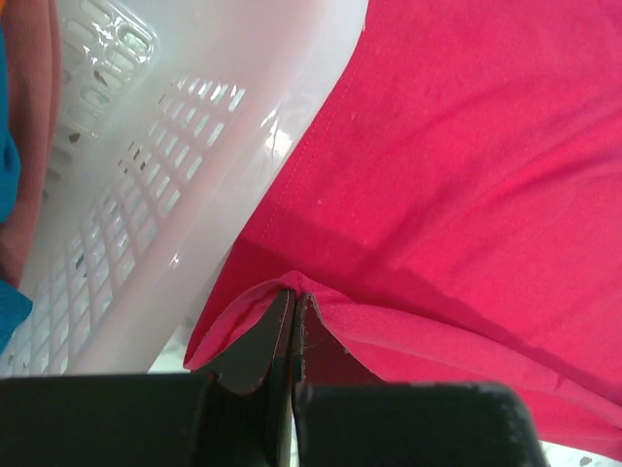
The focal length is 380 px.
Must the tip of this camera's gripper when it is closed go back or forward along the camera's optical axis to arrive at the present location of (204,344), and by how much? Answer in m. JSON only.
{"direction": "forward", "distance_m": 0.042}

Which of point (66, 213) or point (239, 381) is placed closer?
point (239, 381)

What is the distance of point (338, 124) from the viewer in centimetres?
19.6

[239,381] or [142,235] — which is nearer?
[239,381]

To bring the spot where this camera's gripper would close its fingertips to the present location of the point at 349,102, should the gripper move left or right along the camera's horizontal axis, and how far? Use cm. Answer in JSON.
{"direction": "right", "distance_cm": 2.5}

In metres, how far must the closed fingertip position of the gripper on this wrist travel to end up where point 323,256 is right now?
0.070

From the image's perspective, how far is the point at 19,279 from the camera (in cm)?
14.0

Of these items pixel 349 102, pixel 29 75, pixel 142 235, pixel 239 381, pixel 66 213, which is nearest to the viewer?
pixel 239 381

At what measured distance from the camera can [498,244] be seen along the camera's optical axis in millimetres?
258

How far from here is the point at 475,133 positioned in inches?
8.90

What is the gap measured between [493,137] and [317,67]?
0.602ft

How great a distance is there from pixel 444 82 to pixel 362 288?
127 millimetres

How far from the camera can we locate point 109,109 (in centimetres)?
16.0

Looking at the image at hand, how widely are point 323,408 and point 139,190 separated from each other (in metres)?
0.106

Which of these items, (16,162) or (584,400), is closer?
(16,162)

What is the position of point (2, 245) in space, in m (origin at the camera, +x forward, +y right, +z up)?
(0.132, -0.111, -0.003)

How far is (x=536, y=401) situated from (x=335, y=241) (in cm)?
24.4

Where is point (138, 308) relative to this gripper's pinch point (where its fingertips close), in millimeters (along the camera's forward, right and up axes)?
(-62, -33, 8)

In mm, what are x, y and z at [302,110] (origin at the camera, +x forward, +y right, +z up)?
(86, -3, 29)

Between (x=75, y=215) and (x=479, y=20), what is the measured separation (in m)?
0.229

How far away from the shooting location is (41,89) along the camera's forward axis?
5.04 inches

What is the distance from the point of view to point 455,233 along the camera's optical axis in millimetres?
244

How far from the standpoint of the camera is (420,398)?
1.29 inches

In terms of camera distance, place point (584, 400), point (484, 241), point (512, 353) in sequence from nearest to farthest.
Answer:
1. point (484, 241)
2. point (512, 353)
3. point (584, 400)

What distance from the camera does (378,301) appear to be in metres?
0.238

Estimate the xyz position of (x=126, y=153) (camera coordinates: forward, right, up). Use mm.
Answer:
(156, -79, 35)

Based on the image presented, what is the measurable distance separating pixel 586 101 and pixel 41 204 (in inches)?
12.52
